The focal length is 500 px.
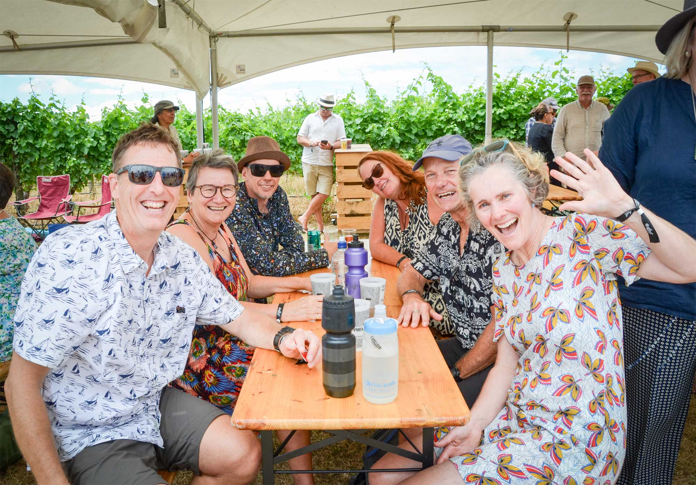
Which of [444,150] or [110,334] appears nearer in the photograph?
[110,334]

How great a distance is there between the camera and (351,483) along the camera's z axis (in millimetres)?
2031

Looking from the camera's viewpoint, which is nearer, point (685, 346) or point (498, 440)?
point (498, 440)

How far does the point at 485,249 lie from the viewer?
86.2 inches

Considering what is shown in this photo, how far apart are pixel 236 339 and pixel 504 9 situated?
16.2 ft

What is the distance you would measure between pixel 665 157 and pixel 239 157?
10.6 m

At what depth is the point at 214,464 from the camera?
1732 mm

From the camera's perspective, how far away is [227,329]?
78.3 inches

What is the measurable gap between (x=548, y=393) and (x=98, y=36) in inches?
199

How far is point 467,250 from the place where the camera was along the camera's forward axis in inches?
89.4

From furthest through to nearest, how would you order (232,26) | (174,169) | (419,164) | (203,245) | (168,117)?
1. (168,117)
2. (232,26)
3. (419,164)
4. (203,245)
5. (174,169)

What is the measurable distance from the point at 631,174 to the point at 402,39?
4.49 metres

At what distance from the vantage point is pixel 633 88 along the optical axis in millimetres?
1884

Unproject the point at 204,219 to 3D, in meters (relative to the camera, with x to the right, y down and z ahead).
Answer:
(-0.70, -0.11, 2.42)

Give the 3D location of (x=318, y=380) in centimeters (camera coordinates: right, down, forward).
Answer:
(-9, 43, 156)

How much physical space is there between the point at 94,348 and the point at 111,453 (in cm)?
33

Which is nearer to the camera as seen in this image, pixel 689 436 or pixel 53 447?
pixel 53 447

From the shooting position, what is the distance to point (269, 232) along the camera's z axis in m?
3.24

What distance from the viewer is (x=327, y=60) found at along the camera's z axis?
19.8ft

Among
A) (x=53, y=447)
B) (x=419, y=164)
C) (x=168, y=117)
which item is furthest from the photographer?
(x=168, y=117)

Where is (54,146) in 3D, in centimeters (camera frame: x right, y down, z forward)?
(-580, -190, 984)

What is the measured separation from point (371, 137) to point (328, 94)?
11.4 feet

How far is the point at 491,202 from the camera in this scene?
5.49ft
